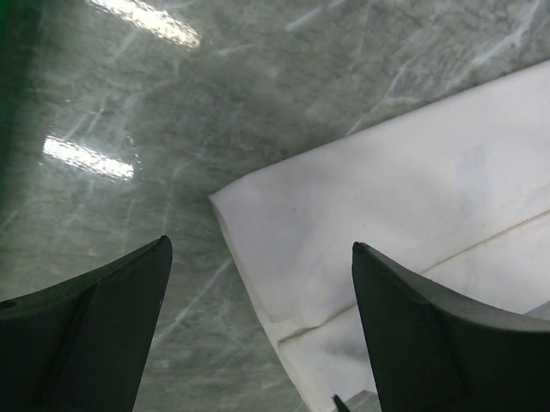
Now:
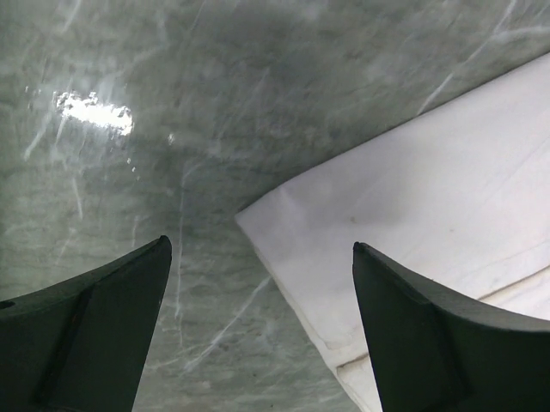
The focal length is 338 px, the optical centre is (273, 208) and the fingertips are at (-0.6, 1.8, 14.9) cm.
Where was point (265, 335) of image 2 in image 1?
[221, 314]
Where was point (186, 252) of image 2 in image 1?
[167, 233]
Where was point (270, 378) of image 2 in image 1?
[221, 359]
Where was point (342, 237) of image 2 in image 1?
[287, 226]
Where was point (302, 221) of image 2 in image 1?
[259, 212]
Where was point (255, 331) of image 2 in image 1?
[213, 310]
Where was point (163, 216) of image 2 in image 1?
[154, 201]
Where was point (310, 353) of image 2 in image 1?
[257, 335]
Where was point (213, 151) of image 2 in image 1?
[199, 155]
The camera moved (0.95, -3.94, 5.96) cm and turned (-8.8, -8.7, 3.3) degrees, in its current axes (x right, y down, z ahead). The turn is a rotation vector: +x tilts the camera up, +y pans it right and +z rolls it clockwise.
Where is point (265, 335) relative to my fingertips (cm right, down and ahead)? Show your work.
Same point in image 1: (221, 314)
Lens distortion: small
Without the rotation = (221, 314) rotated by (8.8, 8.7, -3.3) degrees = (278, 260)
Disparity in y = 260 - 335 = -75 px
Pixels from centre = 260 - 208 = 52 px
Depth = (focal length * move down - pixels from centre * move ahead) / disparity = (338 * (-3.94) - 52 * 5.96) / (-75) = (-1331.72 - 309.92) / (-75) = -1641.64 / (-75) = 21.9 cm
Right of the camera = (x - centre x) * depth / focal length = (265 - 273) * 21.9 / 338 = -0.5 cm
Down from the camera = (y - centre y) * depth / focal length = (335 - 208) * 21.9 / 338 = 8.2 cm
From the fingertips = (right, down, depth) - fingertips = (-0.5, 8.2, 21.9) - (-0.6, 1.8, 14.9) = (0.1, 6.4, 7.0) cm
Between the fingers? no
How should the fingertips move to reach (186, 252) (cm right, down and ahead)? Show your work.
Same point in image 1: (167, 233)
Lens distortion: small
Without the rotation = (167, 233) rotated by (8.8, 8.7, -3.3) degrees = (221, 185)
Disparity in y = 185 - 252 = -67 px
Pixels from centre = 185 - 208 = -23 px
Depth = (focal length * move down - pixels from centre * move ahead) / disparity = (338 * (-3.94) - (-23) * 5.96) / (-67) = (-1331.72 - (-137.08)) / (-67) = -1194.64 / (-67) = 17.8 cm
Right of the camera = (x - centre x) * depth / focal length = (186 - 273) * 17.8 / 338 = -4.6 cm
Down from the camera = (y - centre y) * depth / focal length = (252 - 208) * 17.8 / 338 = 2.3 cm
From the fingertips = (right, down, depth) - fingertips = (-4.6, 2.3, 17.8) - (-0.6, 1.8, 14.9) = (-4.0, 0.5, 2.9) cm
Between the fingers? no
